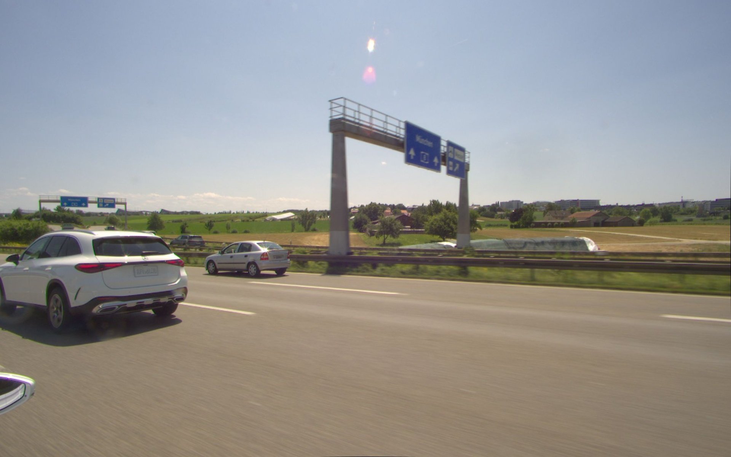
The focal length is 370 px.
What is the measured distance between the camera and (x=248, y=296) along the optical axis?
1005 cm

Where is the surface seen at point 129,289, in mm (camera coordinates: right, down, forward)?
(-3234, 709, 5114)

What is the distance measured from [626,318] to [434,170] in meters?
19.9

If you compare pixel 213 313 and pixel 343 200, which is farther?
pixel 343 200

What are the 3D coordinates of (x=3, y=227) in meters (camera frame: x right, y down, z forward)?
(-67.34, -1.51, 69.56)

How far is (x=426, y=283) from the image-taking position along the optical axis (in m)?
12.9

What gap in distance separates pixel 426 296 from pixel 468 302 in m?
1.24

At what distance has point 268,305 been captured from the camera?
8675 millimetres

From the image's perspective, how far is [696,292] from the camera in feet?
32.5

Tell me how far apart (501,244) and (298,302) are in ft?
206

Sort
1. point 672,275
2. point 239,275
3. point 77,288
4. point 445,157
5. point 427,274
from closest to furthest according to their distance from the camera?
point 77,288
point 672,275
point 427,274
point 239,275
point 445,157

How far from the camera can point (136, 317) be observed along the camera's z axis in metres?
5.15

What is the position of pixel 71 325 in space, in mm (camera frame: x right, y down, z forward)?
(-5228, 1532, 6638)

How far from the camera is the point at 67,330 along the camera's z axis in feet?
20.7

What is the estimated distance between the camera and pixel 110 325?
17.2 ft

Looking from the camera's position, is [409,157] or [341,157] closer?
[341,157]

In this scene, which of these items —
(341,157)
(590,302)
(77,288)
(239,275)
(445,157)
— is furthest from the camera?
(445,157)

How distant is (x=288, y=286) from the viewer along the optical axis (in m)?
12.3

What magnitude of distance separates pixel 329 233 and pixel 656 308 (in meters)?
13.9

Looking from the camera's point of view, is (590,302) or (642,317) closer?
(642,317)

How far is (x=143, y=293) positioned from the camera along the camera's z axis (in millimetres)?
5186

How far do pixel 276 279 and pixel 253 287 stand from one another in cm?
251

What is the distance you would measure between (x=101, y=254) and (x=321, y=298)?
16.5 feet
